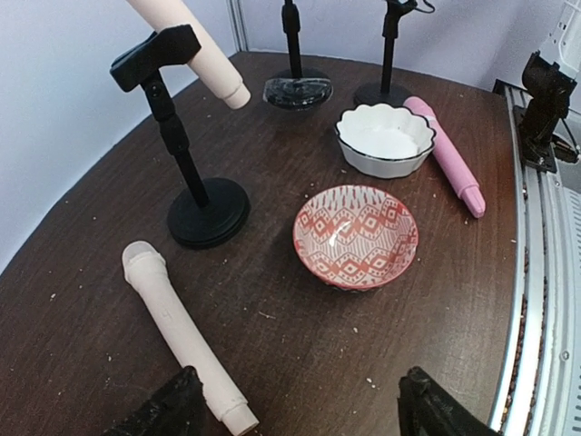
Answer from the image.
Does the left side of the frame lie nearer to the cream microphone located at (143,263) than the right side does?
yes

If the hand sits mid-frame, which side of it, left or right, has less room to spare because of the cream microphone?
left

